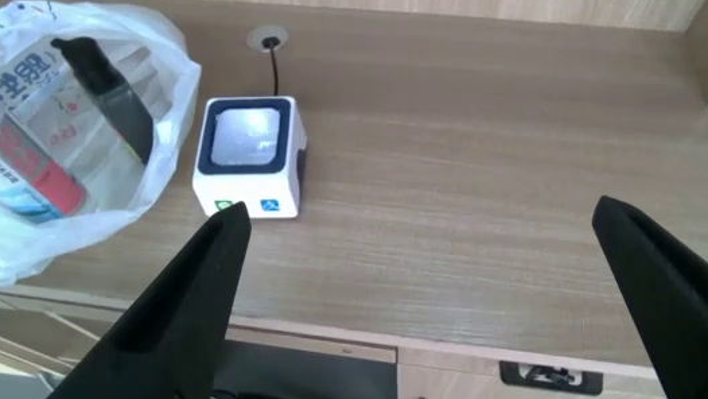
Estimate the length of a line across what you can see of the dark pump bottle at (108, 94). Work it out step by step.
Real span ≈ 3.8 cm
Endpoints: (95, 105), (126, 81)
Span in the image = √((126 − 95)² + (105 − 81)²) = 39 px
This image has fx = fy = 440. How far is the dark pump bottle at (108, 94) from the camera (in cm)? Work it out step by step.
Distance from the camera = focal length × real span / span in the image = 440 × 3.8 / 39 = 42.9 cm
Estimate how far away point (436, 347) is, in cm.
41.3
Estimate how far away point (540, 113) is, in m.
0.541
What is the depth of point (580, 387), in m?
0.457
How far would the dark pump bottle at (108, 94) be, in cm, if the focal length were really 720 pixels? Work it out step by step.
Distance from the camera = focal length × real span / span in the image = 720 × 3.8 / 39 = 70.2 cm
